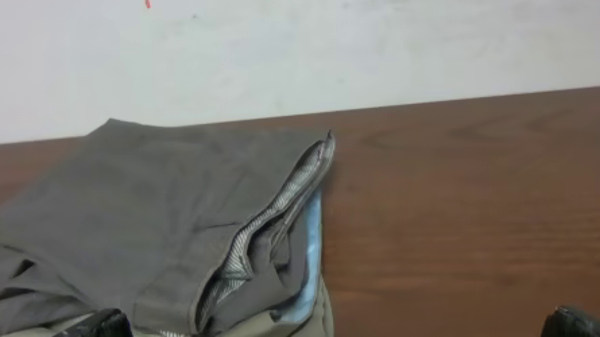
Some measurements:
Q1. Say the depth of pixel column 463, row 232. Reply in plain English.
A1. The depth of pixel column 463, row 232 is 36.7 cm.

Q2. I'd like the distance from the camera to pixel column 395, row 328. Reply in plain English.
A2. The image puts pixel column 395, row 328 at a depth of 29.3 cm.

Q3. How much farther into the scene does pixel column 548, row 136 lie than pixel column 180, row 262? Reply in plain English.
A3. Pixel column 548, row 136 is farther from the camera than pixel column 180, row 262 by 21.1 cm.

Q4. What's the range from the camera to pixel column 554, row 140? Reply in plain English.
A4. The range from the camera to pixel column 554, row 140 is 47.8 cm.

